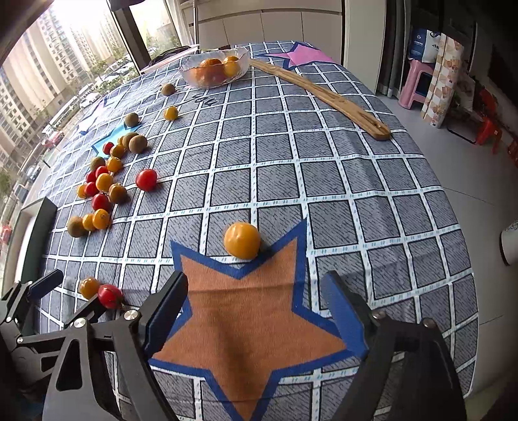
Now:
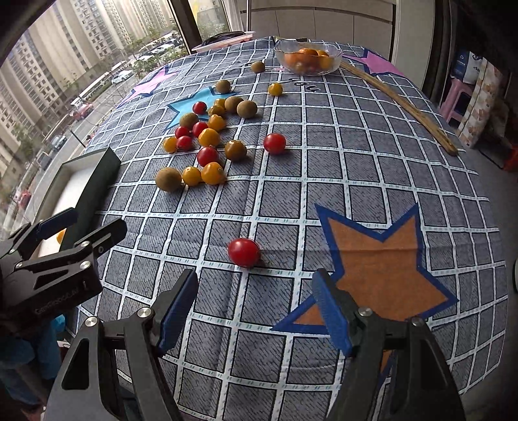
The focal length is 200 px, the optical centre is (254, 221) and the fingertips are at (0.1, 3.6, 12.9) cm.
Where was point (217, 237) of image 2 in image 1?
[101, 278]
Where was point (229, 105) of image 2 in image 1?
[125, 143]
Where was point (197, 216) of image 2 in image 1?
[92, 259]
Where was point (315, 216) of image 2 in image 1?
[169, 254]
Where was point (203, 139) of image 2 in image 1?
[99, 184]
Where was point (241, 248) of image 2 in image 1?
[104, 291]
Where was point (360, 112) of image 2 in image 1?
[253, 117]
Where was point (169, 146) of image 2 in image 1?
[80, 193]
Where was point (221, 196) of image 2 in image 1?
[106, 239]
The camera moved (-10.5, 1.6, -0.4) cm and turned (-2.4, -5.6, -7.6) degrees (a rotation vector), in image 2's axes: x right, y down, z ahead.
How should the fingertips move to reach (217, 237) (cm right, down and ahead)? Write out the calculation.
Match in image 1: (101, 278)
Lens distortion: too large to triangulate
Estimated depth ≈ 16.2 cm
Right of the camera = (x − centre x) × depth / focal length = (217 − 254) × 16.2 / 200 = -3.0 cm
Down from the camera = (y − centre y) × depth / focal length = (237 − 221) × 16.2 / 200 = 1.3 cm
From the fingertips = (right, down, depth) − fingertips = (-3.0, 1.3, 16.2) − (0.1, 3.6, 12.9) = (-3.1, -2.3, 3.3) cm
Would the fingertips close on that exact spot? no
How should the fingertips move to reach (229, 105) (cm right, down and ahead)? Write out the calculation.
Match in image 1: (125, 143)
Lens distortion: too large to triangulate
Estimated depth ≈ 22.8 cm
Right of the camera ≈ -3.2 cm
Down from the camera ≈ -15.2 cm
From the fingertips = (right, down, depth) − fingertips = (-3.2, -15.2, 22.8) − (0.1, 3.6, 12.9) = (-3.3, -18.8, 9.9) cm
Would the fingertips close on that exact spot? no
